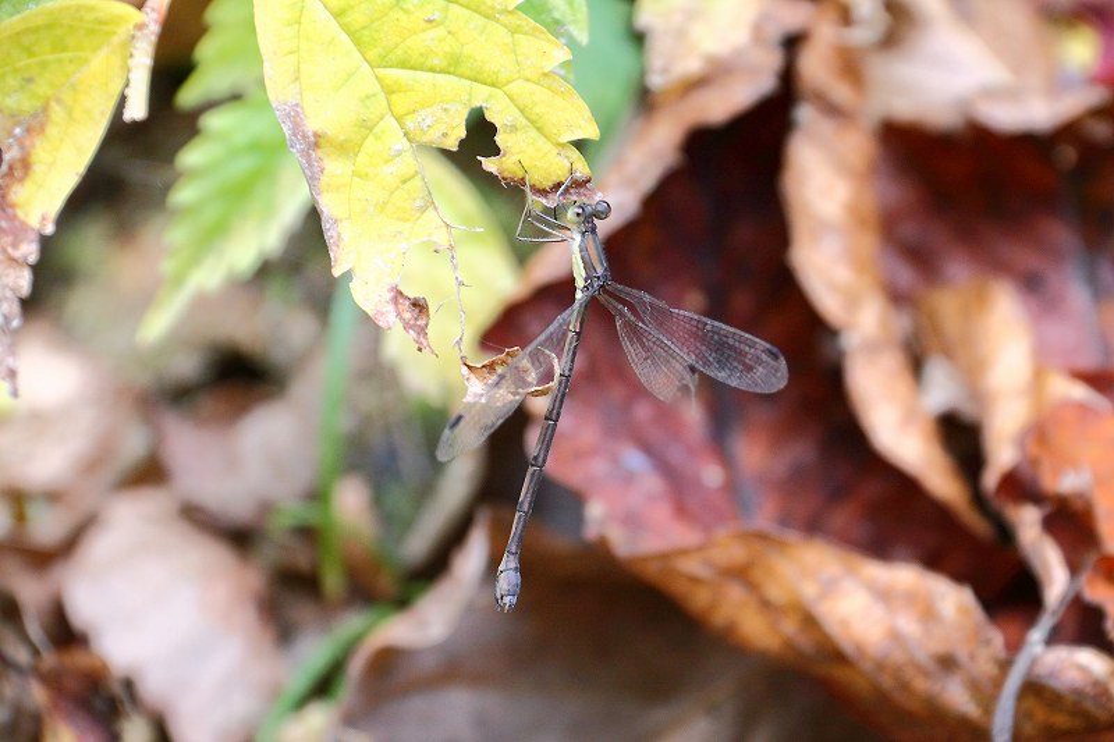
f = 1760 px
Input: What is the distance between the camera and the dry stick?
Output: 16.2 cm.
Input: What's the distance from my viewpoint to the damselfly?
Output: 17.6 cm.
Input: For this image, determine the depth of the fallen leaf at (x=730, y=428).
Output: 19.6 cm.
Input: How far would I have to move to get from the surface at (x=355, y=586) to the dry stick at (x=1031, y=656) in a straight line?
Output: 7.8 cm.
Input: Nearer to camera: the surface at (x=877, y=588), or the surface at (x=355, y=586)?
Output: The surface at (x=877, y=588).
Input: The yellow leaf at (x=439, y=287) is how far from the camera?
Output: 18.6 cm.
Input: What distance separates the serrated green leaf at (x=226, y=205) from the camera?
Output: 18.3 cm.
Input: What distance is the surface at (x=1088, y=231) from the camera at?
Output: 21.1 cm.
